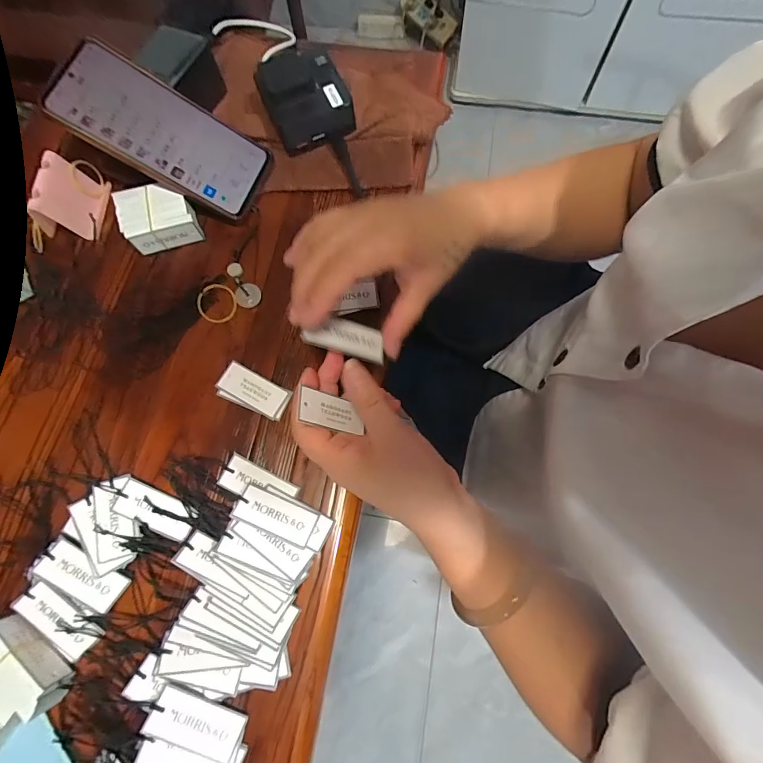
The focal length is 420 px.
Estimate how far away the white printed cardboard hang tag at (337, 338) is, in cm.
28.4
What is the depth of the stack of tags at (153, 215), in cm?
36.8
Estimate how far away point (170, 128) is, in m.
0.35
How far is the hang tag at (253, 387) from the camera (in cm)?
33.7
